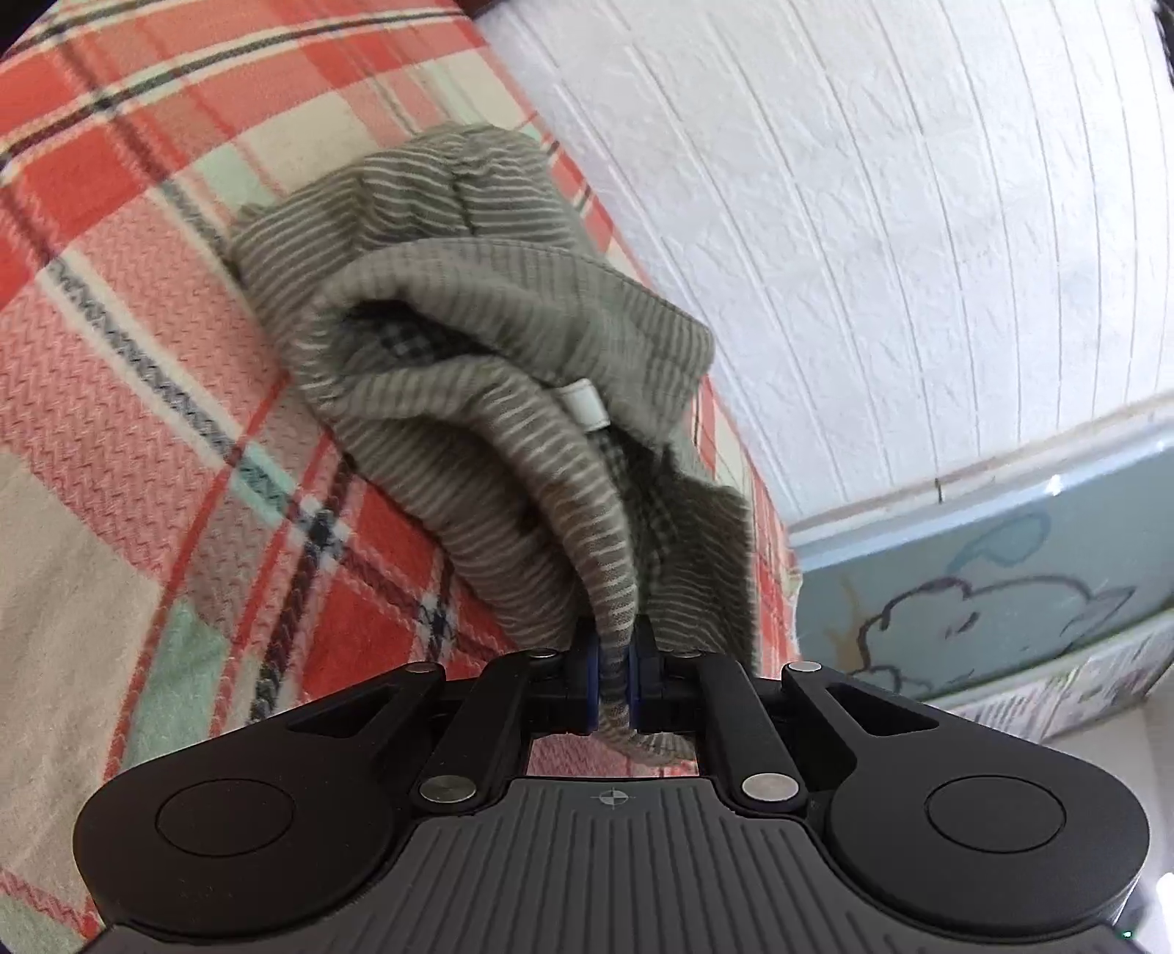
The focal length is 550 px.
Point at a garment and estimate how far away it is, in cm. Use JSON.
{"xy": [425, 289], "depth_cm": 12.1}
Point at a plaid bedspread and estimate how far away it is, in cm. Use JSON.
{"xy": [202, 571], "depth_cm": 10.3}
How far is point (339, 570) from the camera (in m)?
0.141
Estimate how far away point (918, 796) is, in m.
0.054
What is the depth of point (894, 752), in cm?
6.3
